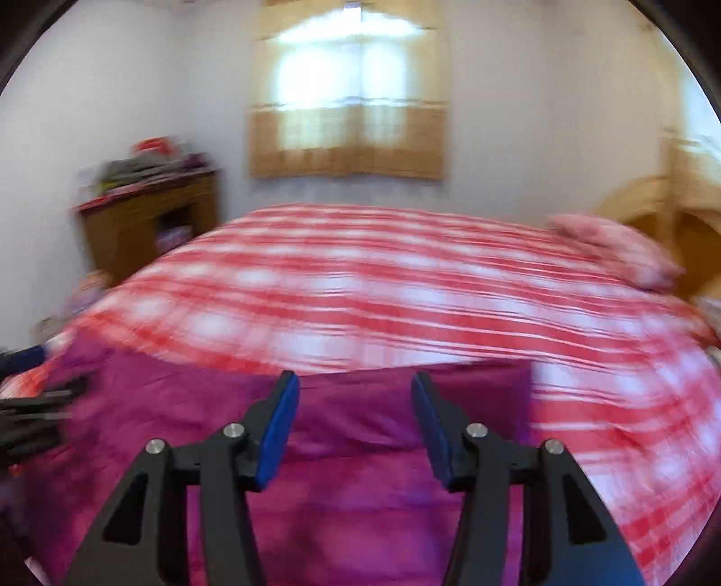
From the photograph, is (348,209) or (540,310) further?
(348,209)

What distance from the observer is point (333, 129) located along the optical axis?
170.5cm

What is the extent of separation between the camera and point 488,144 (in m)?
1.543

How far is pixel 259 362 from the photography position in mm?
336

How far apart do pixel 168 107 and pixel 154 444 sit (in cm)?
297.2

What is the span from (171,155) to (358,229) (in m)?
1.977

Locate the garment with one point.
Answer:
[352,495]

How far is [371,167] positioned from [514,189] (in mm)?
1072

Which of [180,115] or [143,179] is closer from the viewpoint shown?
[143,179]

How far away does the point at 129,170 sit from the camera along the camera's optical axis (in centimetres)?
129.4

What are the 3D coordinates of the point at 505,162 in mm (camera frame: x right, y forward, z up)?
(1120, 1570, 1051)

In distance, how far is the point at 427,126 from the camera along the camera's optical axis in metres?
1.580

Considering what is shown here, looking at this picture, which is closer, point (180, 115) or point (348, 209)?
point (348, 209)

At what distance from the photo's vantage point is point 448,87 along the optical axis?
4.580ft

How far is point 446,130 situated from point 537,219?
3.098ft

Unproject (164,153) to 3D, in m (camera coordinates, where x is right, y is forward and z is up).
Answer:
(-1.481, 1.612, 1.247)

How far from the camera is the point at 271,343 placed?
1.210ft

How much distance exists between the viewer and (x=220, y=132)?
1.851 m
